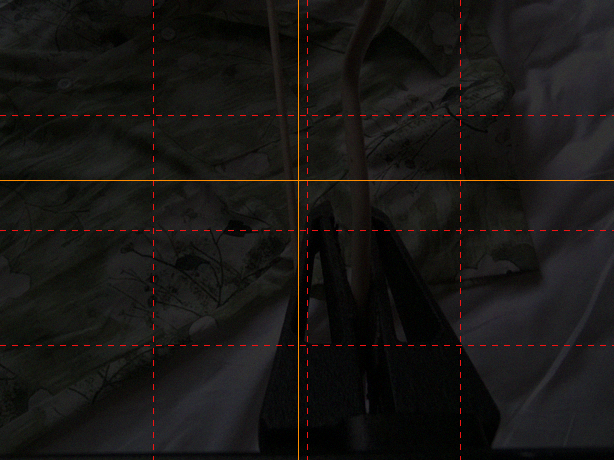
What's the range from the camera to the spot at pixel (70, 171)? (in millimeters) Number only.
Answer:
348
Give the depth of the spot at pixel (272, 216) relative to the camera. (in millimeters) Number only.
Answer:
316
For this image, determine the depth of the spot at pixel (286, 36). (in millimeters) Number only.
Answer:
376
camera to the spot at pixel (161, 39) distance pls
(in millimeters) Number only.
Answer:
380
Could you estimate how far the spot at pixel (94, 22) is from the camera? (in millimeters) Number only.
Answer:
393
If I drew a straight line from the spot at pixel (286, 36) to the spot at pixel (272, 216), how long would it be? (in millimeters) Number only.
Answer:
177
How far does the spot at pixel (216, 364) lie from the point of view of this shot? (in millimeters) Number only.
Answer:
296
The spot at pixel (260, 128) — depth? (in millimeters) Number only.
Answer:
352
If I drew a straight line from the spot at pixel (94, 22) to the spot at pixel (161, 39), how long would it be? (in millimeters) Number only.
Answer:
73
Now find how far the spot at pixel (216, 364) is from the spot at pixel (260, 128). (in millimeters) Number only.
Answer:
194
